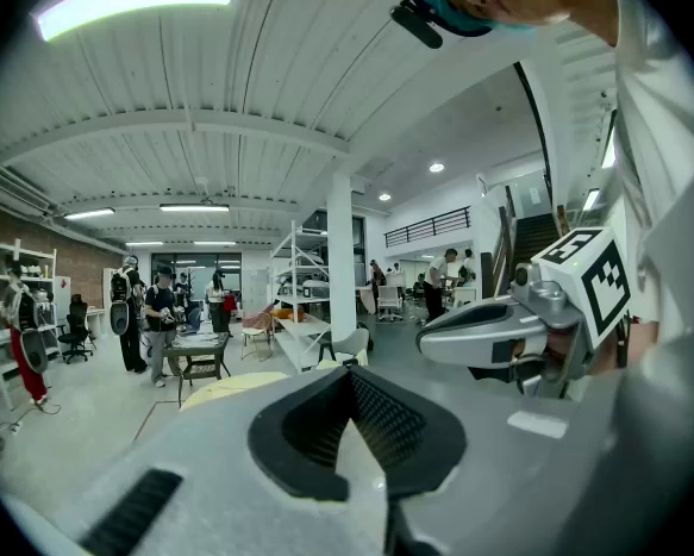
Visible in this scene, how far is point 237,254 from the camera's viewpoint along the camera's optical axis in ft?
17.538

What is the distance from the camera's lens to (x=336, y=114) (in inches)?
59.17

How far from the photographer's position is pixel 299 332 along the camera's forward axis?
2.195 meters

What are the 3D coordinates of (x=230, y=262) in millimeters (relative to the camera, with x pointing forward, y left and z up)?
(5219, 3803, 506)

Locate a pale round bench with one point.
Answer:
(226,392)

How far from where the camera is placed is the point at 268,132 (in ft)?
4.521

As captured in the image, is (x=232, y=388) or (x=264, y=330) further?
(x=264, y=330)

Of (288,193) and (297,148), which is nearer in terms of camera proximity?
(297,148)

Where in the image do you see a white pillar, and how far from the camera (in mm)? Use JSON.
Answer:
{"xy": [341, 258], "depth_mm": 2167}

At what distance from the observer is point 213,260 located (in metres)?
4.946

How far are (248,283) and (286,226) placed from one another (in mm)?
2473

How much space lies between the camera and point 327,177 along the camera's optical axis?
2.306m

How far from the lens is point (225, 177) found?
228.0 centimetres

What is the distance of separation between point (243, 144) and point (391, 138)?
1751mm

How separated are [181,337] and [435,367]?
2.933 meters

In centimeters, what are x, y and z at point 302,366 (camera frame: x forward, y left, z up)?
(215.1, 56.9, -114.7)

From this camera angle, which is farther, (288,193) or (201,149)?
(288,193)

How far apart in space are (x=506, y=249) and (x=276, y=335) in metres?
5.382

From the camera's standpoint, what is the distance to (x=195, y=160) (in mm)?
1715
